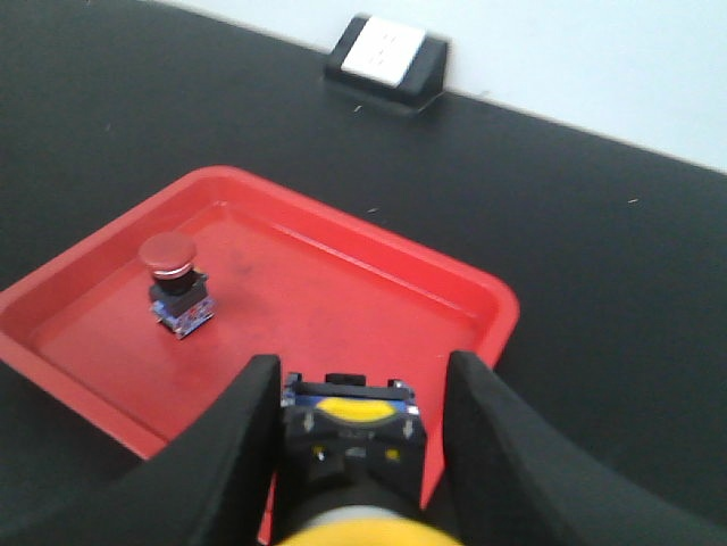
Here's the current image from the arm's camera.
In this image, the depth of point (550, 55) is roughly 0.692 m.
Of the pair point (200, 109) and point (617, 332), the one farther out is point (200, 109).
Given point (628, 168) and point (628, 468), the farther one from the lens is point (628, 168).
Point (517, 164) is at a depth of 0.654 m.
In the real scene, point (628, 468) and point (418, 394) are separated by 0.146 m, point to point.
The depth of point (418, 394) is 0.406 m.
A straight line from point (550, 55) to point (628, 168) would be 0.168 m long.
